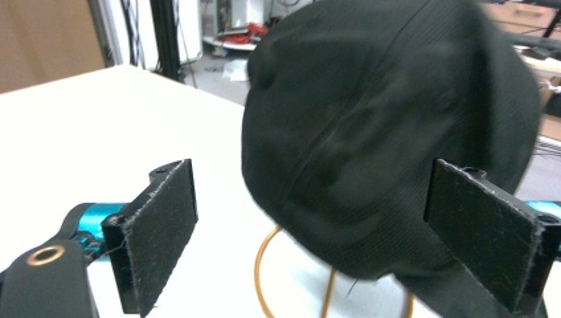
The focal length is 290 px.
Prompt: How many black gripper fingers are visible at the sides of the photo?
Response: Two fingers

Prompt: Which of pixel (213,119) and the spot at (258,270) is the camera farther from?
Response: pixel (213,119)

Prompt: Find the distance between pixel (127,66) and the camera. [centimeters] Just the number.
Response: 72

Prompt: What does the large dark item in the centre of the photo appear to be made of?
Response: It appears to be made of fabric.

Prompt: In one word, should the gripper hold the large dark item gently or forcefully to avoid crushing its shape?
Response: Gently

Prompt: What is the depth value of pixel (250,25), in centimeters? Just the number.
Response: 248

